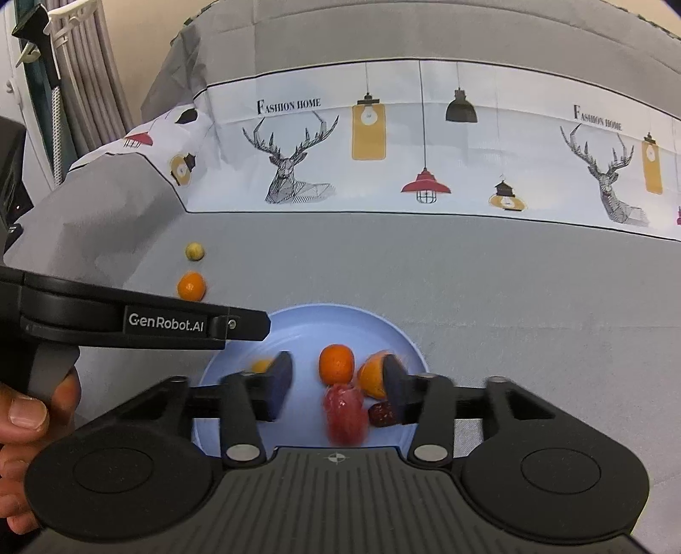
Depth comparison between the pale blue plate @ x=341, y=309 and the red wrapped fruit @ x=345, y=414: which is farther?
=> The pale blue plate
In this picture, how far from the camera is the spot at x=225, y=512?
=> 40 mm
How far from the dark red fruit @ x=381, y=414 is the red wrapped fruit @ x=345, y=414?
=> 28 mm
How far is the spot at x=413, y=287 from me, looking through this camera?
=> 353 mm
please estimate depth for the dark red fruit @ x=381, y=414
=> 230 mm
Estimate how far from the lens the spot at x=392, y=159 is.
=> 514 mm
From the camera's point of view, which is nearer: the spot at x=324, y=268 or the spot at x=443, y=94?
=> The spot at x=324, y=268
